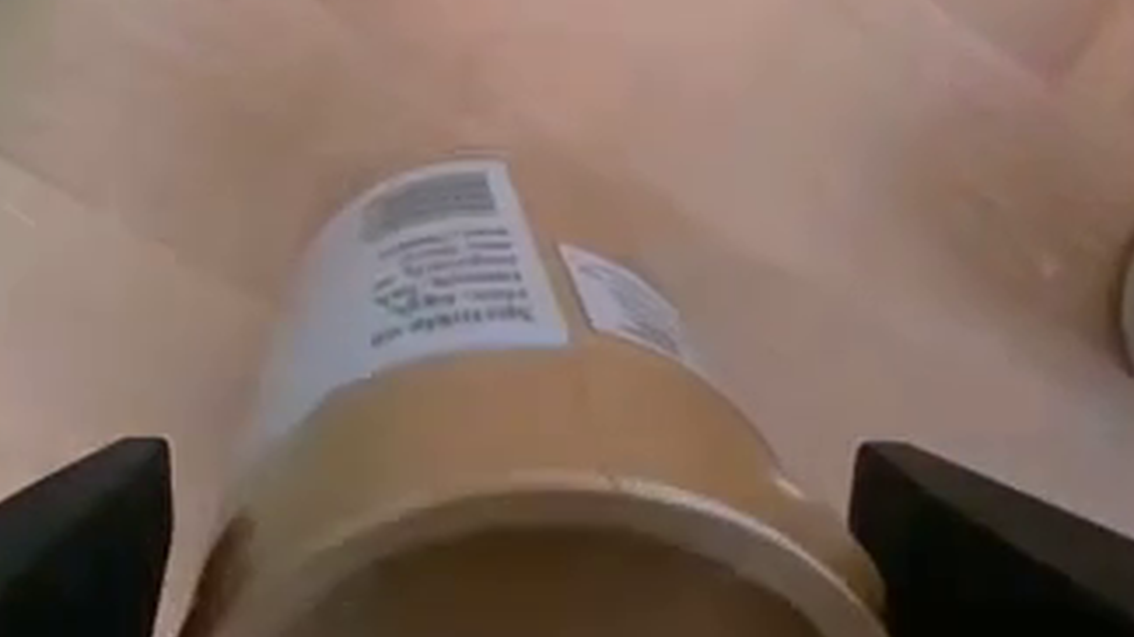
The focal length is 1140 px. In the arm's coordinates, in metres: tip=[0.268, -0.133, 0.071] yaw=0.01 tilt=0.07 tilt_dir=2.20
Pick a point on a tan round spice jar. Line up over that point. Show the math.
Tan round spice jar: at (512, 593)
Going straight down, the gripper lands at: (516, 478)
Gap right in the picture ≈ -0.001 m
Gap up in the picture ≈ 0.003 m
Picture right, in the arm's axes = (cos(yaw), sin(yaw)) = (cos(0.01), sin(0.01)) = (1.000, 0.010)
Picture up, in the arm's axes = (-sin(yaw), cos(yaw)) = (-0.010, 1.000)
Move = gap right * picture right + gap up * picture up = -0.001 * (1.000, 0.010) + 0.003 * (-0.010, 1.000) = (-0.001, 0.003) m
New position = tip + move = (0.268, -0.133) + (-0.001, 0.003) = (0.267, -0.130) m
Length of the move = sqrt((-0.001)^2 + 0.003^2) = 0.003 m
Lined up before the move (within 0.02 m)? 0.003 < 0.02, so yes
